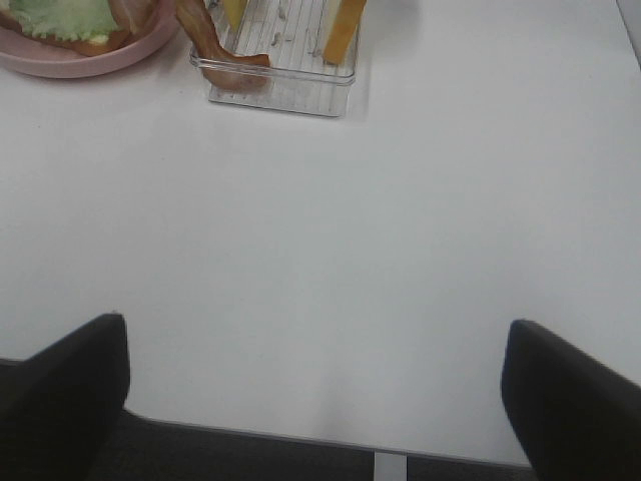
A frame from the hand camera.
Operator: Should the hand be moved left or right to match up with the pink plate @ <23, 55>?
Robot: left
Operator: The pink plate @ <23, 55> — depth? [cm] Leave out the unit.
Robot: 43.6
